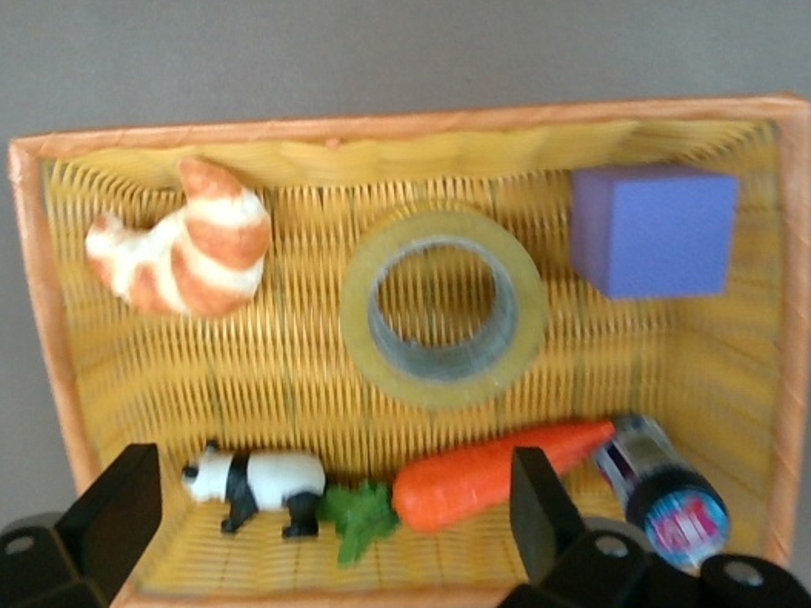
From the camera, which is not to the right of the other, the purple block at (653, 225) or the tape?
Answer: the tape
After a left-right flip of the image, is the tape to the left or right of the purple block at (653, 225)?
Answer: right
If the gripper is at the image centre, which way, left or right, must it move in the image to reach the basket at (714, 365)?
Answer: right
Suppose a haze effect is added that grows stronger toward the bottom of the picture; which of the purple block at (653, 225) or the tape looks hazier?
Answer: the tape
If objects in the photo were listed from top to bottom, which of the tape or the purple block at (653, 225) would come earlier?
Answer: the purple block
